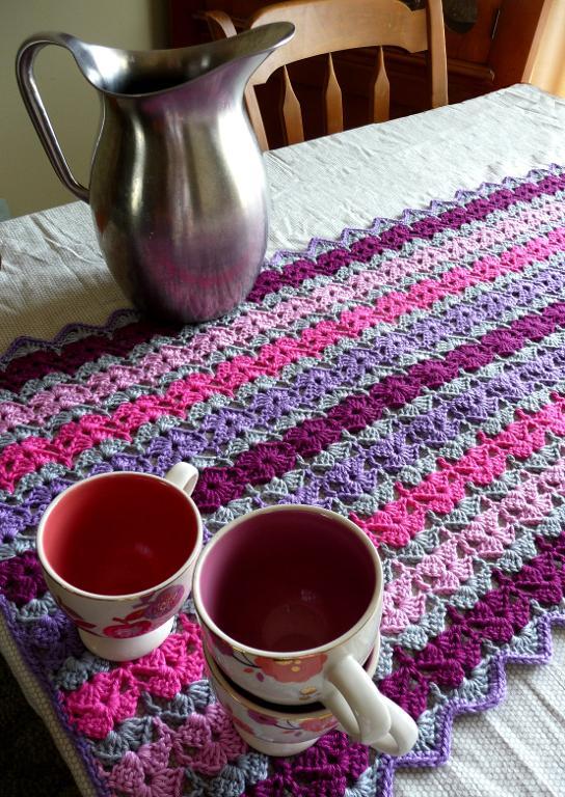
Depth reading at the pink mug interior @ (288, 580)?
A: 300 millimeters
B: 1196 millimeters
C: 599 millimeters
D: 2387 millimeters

C

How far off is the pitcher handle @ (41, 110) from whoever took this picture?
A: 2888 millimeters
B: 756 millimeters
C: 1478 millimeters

B

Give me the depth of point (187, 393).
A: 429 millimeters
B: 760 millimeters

B

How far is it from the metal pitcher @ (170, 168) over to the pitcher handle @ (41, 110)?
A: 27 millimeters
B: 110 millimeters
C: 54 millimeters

B

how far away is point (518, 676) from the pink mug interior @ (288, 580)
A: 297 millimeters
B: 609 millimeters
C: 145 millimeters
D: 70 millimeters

C

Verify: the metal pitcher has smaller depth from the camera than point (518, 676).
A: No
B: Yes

A

